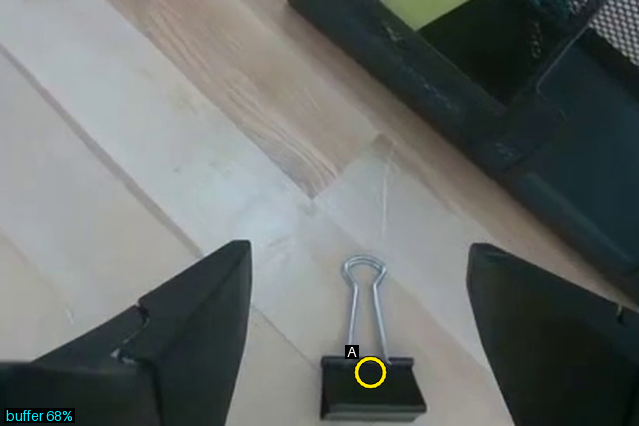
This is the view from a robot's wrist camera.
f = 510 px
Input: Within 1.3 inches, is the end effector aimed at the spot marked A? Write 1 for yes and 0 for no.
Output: 0
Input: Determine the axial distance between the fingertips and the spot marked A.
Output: Approximately 1.7 inches
